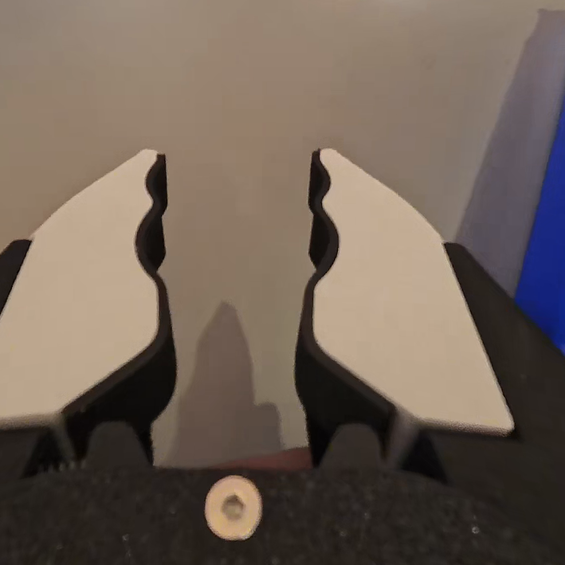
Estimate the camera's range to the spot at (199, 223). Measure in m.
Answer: Approximately 0.220 metres.
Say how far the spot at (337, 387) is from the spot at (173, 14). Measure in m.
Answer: That's roughly 0.282 metres.
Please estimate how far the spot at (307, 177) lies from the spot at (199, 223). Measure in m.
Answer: ~0.061 metres
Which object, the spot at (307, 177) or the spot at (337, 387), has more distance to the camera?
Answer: The spot at (307, 177) is the farther one.
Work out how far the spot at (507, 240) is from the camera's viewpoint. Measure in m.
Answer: Around 0.235 metres.
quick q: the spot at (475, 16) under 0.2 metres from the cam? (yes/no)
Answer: No
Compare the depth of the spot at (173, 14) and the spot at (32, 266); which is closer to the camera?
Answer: I'd say the spot at (32, 266).
